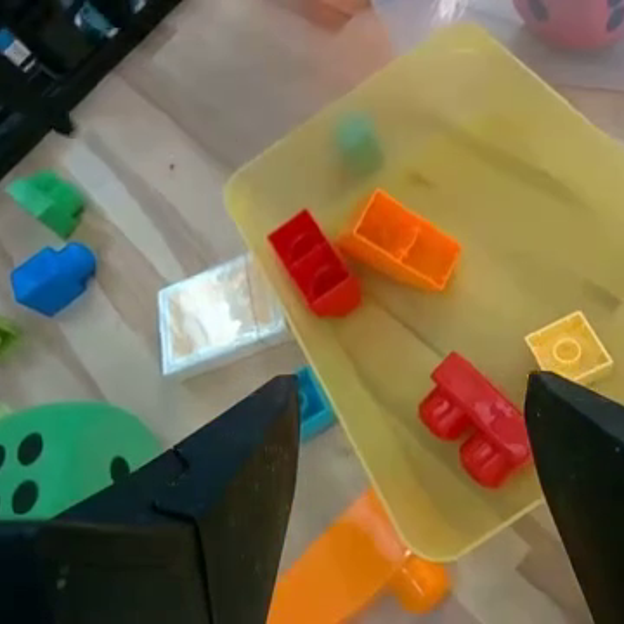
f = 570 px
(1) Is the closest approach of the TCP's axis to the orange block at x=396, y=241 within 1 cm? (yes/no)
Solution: No.
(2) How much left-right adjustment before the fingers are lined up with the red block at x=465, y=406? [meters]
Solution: 0.036 m to the right.
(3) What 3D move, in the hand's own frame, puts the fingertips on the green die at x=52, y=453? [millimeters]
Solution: 177 mm to the left / 118 mm down / 152 mm forward.
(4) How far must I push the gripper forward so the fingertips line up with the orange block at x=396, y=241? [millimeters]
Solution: 228 mm.
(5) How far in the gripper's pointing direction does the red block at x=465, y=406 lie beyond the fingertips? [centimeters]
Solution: 15.0 cm.
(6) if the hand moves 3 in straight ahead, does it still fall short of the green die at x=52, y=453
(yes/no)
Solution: Yes.
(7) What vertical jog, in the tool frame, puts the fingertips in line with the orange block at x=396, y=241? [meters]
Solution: 0.024 m down.
